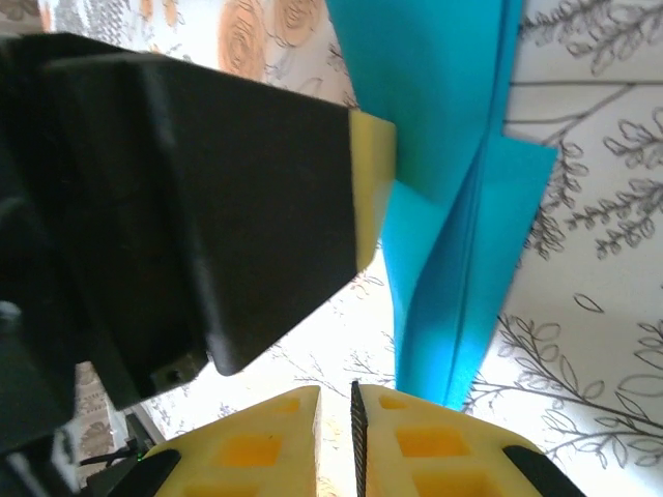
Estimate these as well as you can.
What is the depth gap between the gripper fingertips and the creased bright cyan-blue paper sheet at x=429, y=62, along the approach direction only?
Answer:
Along where the gripper points, the separation between its tips and the creased bright cyan-blue paper sheet at x=429, y=62 is 3.6 cm.
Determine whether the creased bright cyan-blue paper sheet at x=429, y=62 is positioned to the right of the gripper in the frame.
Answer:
Yes.
